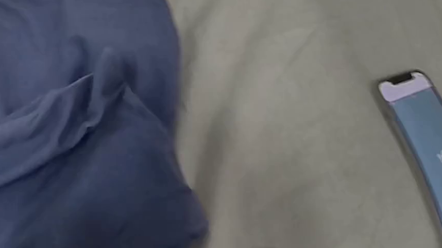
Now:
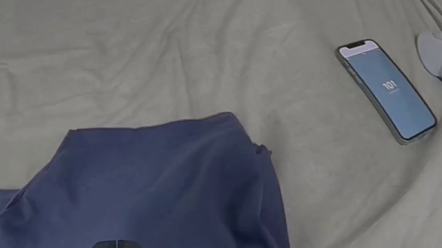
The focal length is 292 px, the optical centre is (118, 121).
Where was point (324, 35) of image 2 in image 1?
[355, 56]
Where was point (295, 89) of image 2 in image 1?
[309, 163]
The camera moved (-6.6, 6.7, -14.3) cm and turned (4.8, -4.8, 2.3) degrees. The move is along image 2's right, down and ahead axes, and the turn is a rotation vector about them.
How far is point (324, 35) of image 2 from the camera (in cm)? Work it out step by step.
Same point in image 1: (355, 56)
Lens distortion: too large to triangulate
Depth ≈ 31.0 cm
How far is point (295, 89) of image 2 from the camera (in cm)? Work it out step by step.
Same point in image 1: (309, 163)
Lens distortion: too large to triangulate
Depth ≈ 27.9 cm
